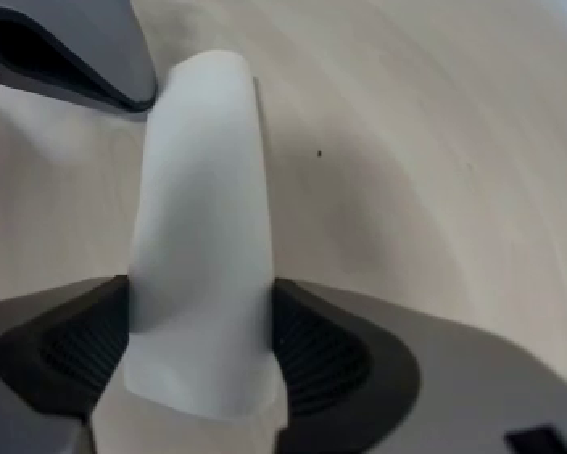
the spot at <99, 79> depth value - 7 cm.
Euclidean distance the spot at <295, 16> to the spot at <276, 182> - 14 cm.
3D dist the spot at <269, 288> to the spot at <20, 279> - 16 cm.
distance from camera to the spot at <295, 16> - 15 cm.
camera proximity the spot at <269, 288> vs the spot at <276, 182> - The spot at <269, 288>.
